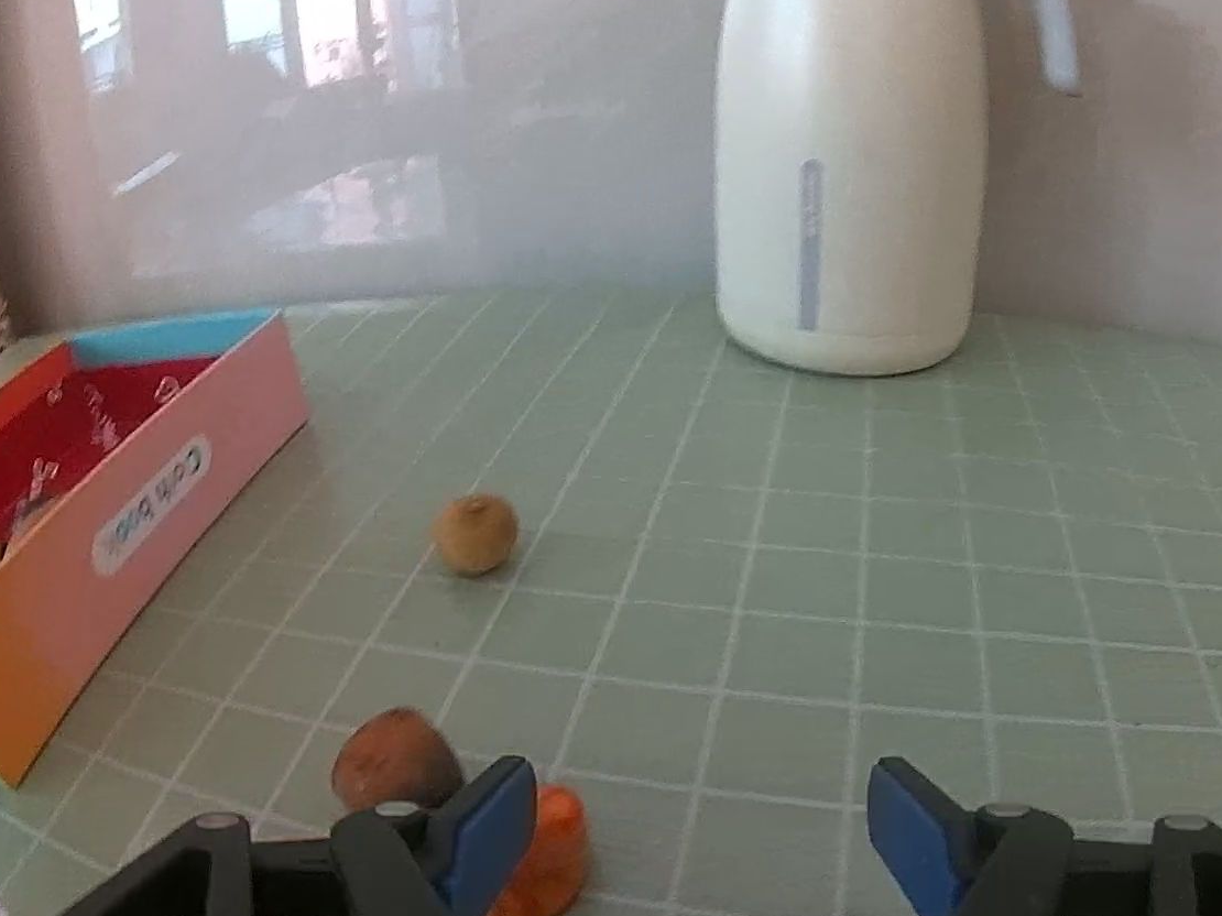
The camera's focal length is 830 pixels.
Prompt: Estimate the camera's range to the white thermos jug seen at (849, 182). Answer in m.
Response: 0.313 meters.

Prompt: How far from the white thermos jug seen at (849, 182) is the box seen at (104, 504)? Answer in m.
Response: 0.314 meters.

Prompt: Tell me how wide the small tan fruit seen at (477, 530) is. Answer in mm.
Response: 28 millimeters.

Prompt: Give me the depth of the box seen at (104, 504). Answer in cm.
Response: 22.7 centimeters.

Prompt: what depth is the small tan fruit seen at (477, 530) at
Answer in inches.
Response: 10.0 inches.

